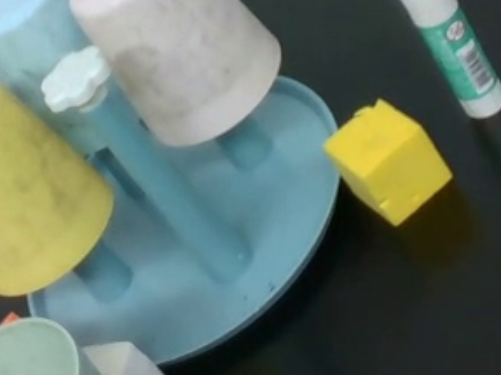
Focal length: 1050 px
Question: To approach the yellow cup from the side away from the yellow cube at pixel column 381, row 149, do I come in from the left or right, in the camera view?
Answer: Left

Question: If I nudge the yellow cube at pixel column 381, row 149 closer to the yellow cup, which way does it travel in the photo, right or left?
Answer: Left

